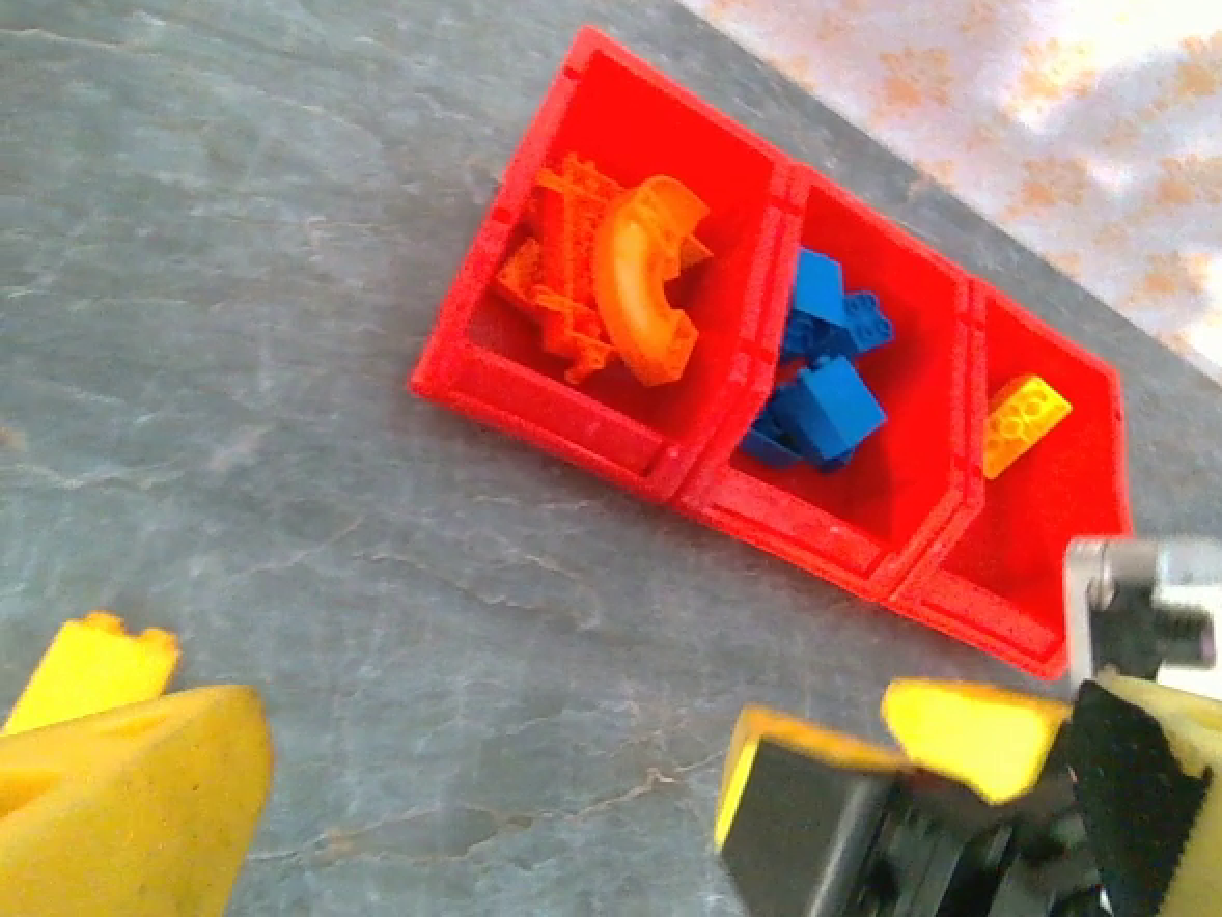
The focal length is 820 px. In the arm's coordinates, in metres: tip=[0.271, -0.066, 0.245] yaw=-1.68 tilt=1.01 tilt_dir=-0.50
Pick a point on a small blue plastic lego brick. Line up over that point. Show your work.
Small blue plastic lego brick: at (826, 409)
Where the gripper would land: (317, 780)
Error right in the picture ≈ 0.189 m
Error up in the picture ≈ 0.161 m
Picture right, in the arm's axes = (cos(yaw), sin(yaw)) = (cos(-1.68), sin(-1.68)) = (-0.109, -0.994)
Picture up, in the arm's axes = (-sin(yaw), cos(yaw)) = (0.994, -0.109)
Move = error right · picture right + error up · picture up = 0.189 · (-0.109, -0.994) + 0.161 · (0.994, -0.109) = (0.139, -0.205) m
Target = tip + move = (0.271, -0.066) + (0.139, -0.205) = (0.410, -0.271) m
Distance to move = √(0.139² + (-0.205)²) = 0.248 m
Lined up before the move (within 0.02 m)? 0.248 ≥ 0.02, so no
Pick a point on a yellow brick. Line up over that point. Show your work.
Yellow brick: at (1025, 413)
Where the gripper would land: (317, 780)
Error right in the picture ≈ 0.351 m
Error up in the picture ≈ 0.201 m
Picture right, in the arm's axes = (cos(yaw), sin(yaw)) = (cos(-1.68), sin(-1.68)) = (-0.109, -0.994)
Picture up, in the arm's axes = (-sin(yaw), cos(yaw)) = (0.994, -0.109)
Move = error right · picture right + error up · picture up = 0.351 · (-0.109, -0.994) + 0.201 · (0.994, -0.109) = (0.162, -0.371) m
Target = tip + move = (0.271, -0.066) + (0.162, -0.371) = (0.433, -0.437) m
Distance to move = √(0.162² + (-0.371)²) = 0.405 m
Lined up before the move (within 0.02 m)? 0.405 ≥ 0.02, so no
